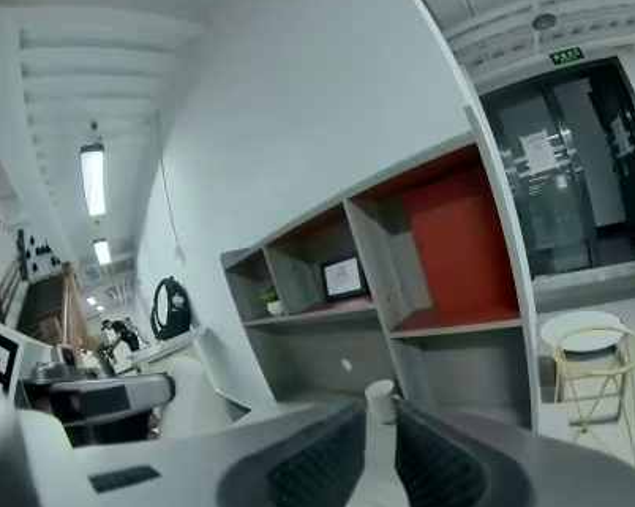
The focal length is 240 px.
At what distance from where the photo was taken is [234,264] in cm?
84.6

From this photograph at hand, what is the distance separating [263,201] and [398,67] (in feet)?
1.99

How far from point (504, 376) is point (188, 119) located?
1.91 meters

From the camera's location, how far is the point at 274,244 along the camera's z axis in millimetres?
689

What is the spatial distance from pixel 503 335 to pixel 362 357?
0.42 m

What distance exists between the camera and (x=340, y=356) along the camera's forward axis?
747 millimetres

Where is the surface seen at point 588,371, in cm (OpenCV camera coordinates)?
(73.7, 32.1, 33.9)

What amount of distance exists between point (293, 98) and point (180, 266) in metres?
1.60

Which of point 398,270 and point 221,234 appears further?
point 221,234

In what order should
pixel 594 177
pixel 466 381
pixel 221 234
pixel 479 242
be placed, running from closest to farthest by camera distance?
pixel 479 242 < pixel 466 381 < pixel 221 234 < pixel 594 177

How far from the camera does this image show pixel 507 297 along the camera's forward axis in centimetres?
33.6

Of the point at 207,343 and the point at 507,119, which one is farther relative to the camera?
the point at 507,119

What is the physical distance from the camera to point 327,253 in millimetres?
692

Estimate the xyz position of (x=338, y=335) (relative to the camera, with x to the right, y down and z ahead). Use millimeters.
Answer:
(61, 260, 731)

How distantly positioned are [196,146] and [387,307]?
4.525ft

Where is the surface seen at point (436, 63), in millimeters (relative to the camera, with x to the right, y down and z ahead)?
(226, -422, 409)

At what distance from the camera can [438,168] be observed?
0.36 metres

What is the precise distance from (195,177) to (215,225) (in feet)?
1.22

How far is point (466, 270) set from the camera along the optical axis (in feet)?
1.28

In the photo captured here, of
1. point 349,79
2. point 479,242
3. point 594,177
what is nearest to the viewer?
point 479,242

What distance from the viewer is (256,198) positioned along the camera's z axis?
914mm

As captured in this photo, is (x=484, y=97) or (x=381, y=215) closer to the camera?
(x=381, y=215)

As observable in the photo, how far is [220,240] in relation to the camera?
1215mm
